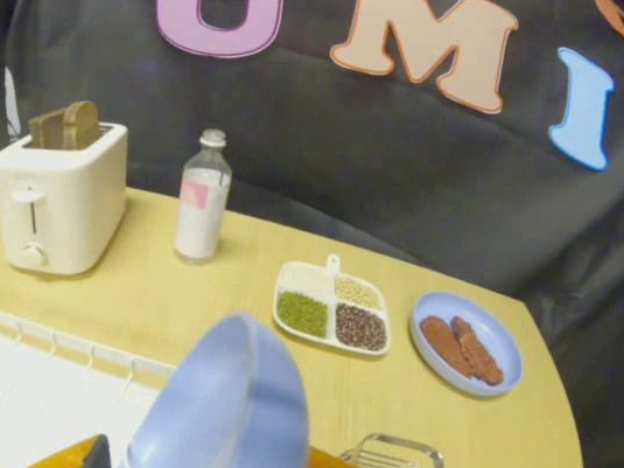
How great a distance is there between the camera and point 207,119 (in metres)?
0.773

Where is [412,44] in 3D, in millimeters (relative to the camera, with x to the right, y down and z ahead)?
(229, -426, 648)

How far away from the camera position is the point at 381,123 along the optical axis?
0.736 metres

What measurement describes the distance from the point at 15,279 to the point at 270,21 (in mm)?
692

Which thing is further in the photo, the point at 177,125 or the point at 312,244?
the point at 177,125

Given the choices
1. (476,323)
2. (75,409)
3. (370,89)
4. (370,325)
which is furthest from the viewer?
(370,89)

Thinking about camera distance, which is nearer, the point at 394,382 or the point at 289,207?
the point at 394,382

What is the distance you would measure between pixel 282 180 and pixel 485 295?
0.499 metres

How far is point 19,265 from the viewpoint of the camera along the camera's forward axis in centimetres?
36.4

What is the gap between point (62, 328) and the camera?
0.321 metres

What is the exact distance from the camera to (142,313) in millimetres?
385

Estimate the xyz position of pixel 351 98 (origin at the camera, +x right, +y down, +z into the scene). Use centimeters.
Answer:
(9.6, -30.8, 72.2)

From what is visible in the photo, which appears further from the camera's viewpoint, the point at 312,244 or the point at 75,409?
the point at 312,244

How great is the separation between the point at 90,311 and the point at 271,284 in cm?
23.5

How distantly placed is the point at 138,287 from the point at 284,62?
57.4 cm

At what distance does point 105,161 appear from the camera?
411 millimetres

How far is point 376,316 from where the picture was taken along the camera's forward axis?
48.3 cm

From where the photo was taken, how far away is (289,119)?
76.0 centimetres

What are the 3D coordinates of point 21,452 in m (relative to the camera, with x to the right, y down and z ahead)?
(-0.206, 0.185, 0.176)

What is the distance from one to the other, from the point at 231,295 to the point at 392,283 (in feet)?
0.873

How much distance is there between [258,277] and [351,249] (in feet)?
0.686

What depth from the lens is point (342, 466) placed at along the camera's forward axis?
105 mm

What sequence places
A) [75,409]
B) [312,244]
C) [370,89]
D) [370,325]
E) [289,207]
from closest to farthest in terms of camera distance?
[75,409] < [370,325] < [312,244] < [370,89] < [289,207]
